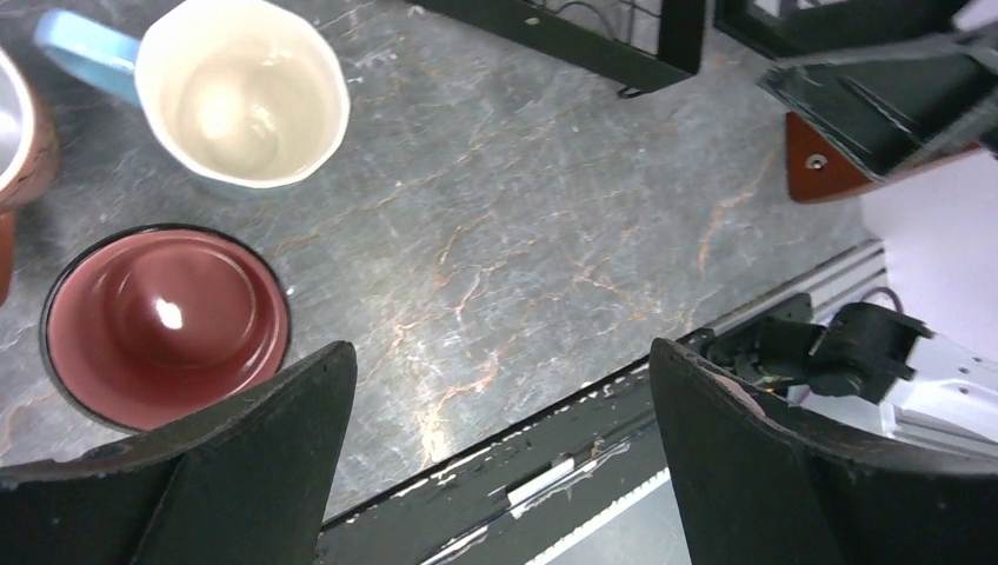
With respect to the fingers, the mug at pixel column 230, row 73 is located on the left.
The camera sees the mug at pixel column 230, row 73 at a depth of 28.0 cm.
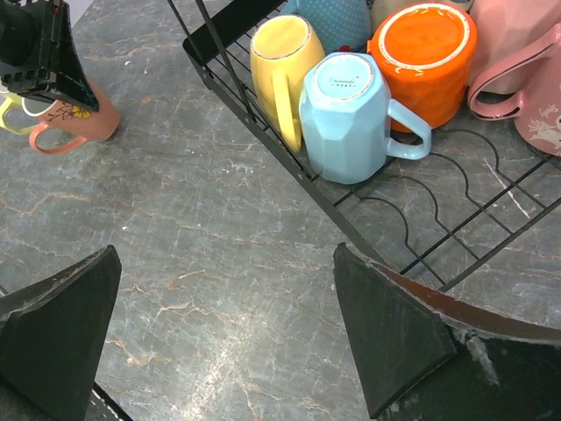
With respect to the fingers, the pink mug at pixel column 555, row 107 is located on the right.
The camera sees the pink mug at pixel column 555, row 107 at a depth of 29.0 cm.
